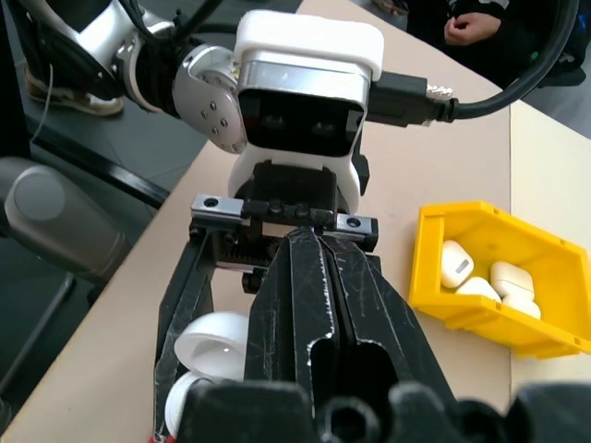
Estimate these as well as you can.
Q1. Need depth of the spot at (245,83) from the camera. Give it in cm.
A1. 10.4 centimetres

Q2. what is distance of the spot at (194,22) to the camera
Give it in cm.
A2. 21.2 centimetres

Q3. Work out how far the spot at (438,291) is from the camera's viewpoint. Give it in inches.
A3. 12.6 inches

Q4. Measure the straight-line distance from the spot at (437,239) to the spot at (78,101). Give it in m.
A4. 1.092 metres

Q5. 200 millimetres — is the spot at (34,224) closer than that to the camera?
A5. no

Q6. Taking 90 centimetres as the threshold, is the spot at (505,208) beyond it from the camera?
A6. no

